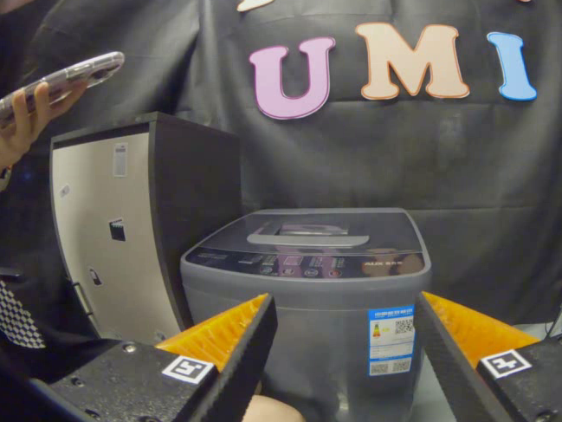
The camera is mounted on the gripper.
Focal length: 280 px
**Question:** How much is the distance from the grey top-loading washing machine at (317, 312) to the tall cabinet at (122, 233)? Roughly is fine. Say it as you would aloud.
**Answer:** Three hundred sixty-one millimetres

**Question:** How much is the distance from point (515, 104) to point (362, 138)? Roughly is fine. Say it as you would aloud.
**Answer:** Five hundred twenty-four millimetres

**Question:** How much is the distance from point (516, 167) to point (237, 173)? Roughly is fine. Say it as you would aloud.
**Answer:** Eight hundred eleven millimetres

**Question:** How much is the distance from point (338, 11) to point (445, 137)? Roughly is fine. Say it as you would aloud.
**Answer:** Six hundred four millimetres

